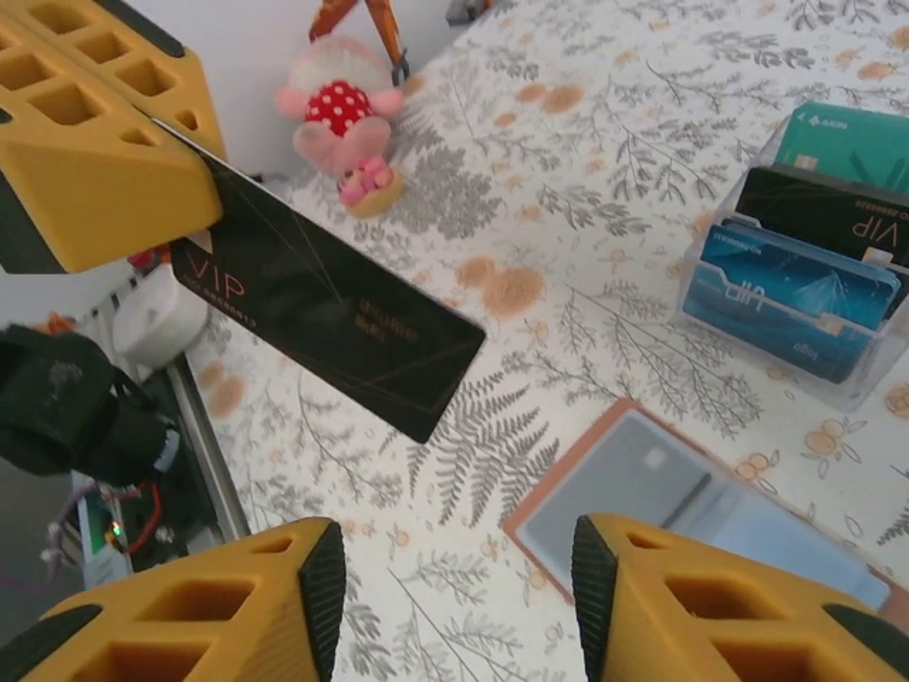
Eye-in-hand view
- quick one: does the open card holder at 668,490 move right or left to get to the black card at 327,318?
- left
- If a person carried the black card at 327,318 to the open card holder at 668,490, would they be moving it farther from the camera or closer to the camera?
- farther
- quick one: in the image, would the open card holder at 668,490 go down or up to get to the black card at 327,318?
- up
